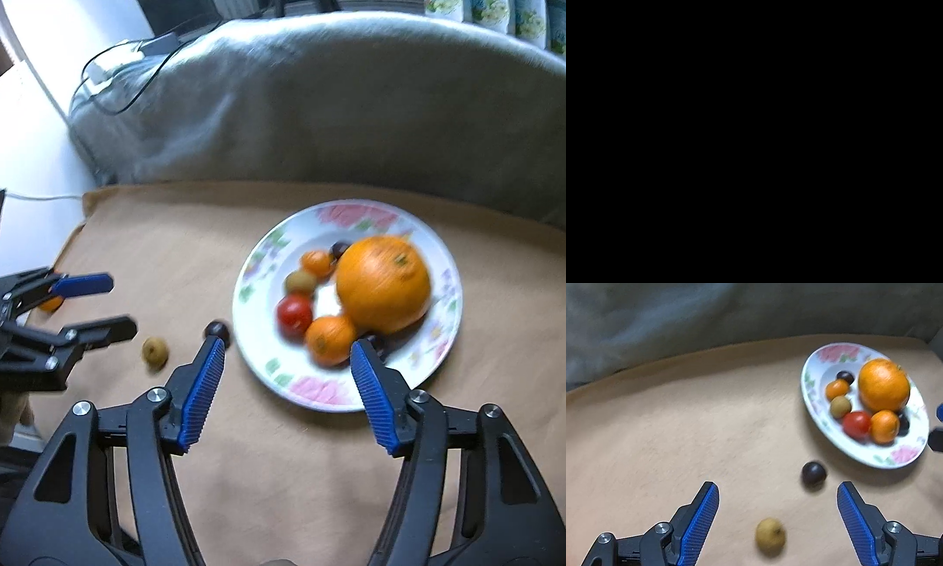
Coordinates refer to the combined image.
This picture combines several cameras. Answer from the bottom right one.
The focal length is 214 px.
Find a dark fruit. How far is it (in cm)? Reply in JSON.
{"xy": [812, 474], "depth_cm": 19.2}
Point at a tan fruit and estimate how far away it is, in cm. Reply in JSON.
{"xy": [770, 537], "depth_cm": 15.5}
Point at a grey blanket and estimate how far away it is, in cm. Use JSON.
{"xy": [713, 294], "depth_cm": 17.6}
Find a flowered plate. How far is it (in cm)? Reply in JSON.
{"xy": [885, 462], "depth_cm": 19.5}
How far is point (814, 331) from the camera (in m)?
0.282
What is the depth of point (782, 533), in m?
0.161
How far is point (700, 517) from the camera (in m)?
0.085
